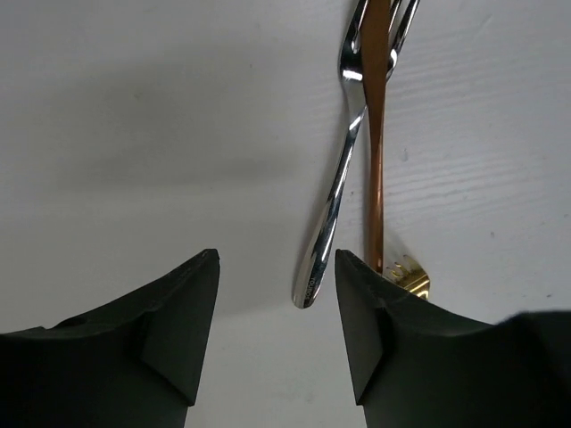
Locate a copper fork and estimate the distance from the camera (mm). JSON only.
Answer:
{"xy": [375, 160], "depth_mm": 180}

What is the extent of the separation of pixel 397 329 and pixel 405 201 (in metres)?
0.141

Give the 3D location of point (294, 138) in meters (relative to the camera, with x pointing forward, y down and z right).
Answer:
(0.175, -0.040, 0.003)

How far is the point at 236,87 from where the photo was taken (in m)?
0.162

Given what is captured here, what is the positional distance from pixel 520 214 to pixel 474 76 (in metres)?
0.089

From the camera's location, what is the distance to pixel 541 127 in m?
0.179

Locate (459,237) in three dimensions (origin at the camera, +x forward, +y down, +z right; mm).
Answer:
(208, 11, 103)

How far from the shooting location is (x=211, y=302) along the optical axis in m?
0.139

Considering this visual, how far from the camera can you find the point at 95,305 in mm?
217

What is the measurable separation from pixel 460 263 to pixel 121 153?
20.6 cm

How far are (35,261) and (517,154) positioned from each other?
0.907 ft

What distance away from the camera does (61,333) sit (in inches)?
2.41

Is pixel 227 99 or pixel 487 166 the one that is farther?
pixel 487 166

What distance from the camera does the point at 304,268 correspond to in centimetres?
21.2

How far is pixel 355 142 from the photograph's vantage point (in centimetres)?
17.7

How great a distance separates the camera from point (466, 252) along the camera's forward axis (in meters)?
0.214

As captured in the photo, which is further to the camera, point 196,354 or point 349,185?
point 349,185
